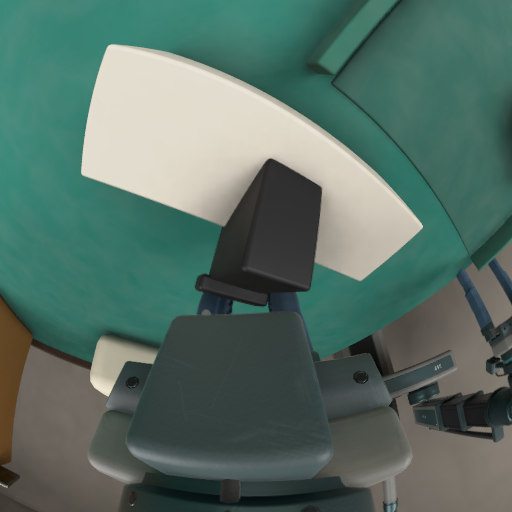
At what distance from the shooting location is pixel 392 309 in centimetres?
35.1

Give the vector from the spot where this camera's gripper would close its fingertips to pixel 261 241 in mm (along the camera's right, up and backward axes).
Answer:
(6, 10, 99)

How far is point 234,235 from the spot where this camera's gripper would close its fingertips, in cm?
8.6

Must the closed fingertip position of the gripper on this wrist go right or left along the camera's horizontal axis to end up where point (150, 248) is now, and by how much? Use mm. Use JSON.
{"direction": "left", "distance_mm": 104}

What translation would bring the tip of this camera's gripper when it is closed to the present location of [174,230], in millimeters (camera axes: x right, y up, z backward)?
(-71, 29, -26)

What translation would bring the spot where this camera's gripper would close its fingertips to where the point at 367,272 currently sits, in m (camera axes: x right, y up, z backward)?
(0.080, -0.006, 0.032)

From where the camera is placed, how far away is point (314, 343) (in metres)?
0.434

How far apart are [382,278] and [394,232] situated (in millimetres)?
192

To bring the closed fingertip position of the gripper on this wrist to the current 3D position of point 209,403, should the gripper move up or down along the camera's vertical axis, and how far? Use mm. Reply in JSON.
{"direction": "down", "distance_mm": 17}

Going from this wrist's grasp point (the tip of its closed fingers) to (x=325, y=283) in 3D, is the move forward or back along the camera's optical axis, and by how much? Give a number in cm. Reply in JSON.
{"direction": "forward", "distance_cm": 10.0}

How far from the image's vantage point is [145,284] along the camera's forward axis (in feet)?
0.833

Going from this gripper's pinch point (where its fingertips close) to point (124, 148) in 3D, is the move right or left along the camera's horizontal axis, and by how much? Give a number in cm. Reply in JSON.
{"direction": "left", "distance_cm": 4.8}

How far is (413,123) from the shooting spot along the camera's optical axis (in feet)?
0.392

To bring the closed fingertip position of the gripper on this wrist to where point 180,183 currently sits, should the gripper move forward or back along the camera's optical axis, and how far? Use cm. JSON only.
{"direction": "back", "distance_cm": 8.4}

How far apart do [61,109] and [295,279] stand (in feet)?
0.666

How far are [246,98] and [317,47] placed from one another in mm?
86

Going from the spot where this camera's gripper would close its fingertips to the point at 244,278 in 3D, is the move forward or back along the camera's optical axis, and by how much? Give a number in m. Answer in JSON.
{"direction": "back", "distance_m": 0.092}

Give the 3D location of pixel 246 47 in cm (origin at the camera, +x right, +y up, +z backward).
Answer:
(-0.6, 12.5, -9.0)

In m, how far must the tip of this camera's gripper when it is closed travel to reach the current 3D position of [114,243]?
0.150

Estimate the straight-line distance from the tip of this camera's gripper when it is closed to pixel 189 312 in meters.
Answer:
0.184
